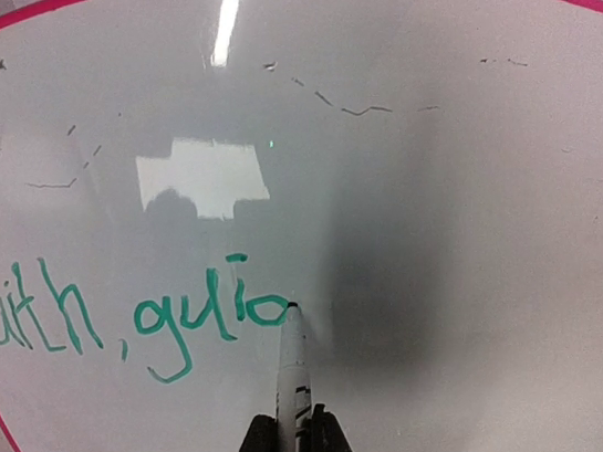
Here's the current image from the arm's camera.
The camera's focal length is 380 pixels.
Camera distance of the spot at x=485, y=170?
=> 12.3 centimeters.
depth from camera for the spot at x=475, y=35
=> 11.0 centimeters.
What distance is there between the spot at x=485, y=170 and the spot at x=579, y=342?
=> 10.3 centimeters.
How far does the camera sit from the spot at x=48, y=282?
=> 13.6 centimeters.
For the log: distance between the spot at x=84, y=252 and the spot at x=169, y=325?
=> 4.4 centimeters.
